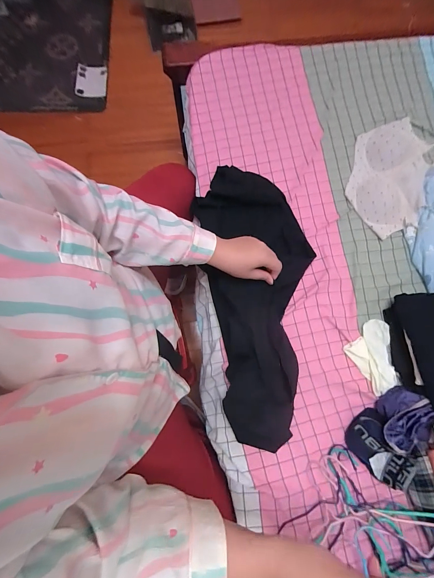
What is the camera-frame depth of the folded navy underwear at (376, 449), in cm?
55.5
